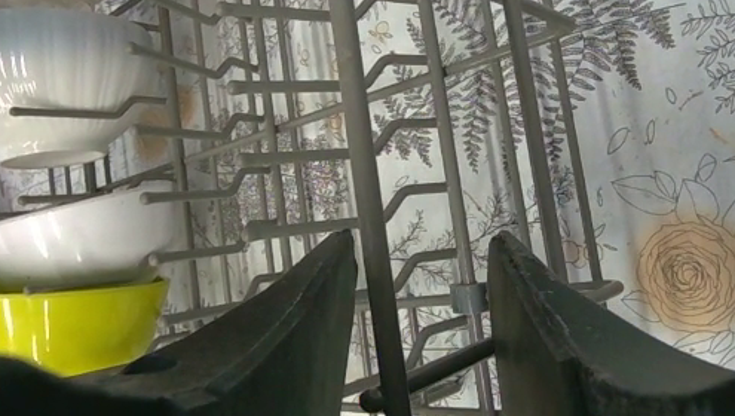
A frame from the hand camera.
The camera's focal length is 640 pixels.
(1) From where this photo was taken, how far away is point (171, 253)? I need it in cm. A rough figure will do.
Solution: 38
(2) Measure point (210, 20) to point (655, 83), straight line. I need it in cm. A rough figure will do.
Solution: 27
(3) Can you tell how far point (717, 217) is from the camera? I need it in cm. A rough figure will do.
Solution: 22
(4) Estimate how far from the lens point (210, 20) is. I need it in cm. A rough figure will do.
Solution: 40
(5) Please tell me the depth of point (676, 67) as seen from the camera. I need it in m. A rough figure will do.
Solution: 0.23
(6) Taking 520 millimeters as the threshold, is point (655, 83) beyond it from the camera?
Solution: no
